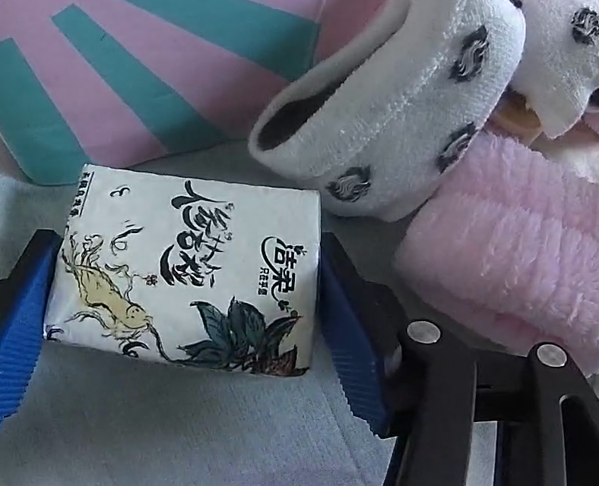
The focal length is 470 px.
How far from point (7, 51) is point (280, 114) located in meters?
0.077

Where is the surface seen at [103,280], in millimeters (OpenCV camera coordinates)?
(-45, 10, 102)

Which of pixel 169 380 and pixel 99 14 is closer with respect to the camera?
pixel 99 14

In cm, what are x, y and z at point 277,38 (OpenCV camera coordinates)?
(-0.4, -5.3, 11.3)

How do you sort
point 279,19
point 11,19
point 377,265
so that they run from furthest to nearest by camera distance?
1. point 377,265
2. point 279,19
3. point 11,19

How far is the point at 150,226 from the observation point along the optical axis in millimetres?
108

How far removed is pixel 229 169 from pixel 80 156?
4.9 centimetres

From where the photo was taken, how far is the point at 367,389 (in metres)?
0.083

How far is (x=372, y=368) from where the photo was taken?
0.082 m

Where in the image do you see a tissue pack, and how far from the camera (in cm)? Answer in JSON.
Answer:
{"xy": [183, 272], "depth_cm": 10.6}

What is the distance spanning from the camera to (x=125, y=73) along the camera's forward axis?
0.338 ft

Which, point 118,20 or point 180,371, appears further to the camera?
point 180,371

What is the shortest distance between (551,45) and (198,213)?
0.411ft

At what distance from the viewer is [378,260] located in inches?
5.91

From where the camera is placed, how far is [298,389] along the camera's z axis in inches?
5.08

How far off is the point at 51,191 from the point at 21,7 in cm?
7.4

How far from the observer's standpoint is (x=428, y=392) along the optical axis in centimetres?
7.5

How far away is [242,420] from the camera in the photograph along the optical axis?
0.402ft
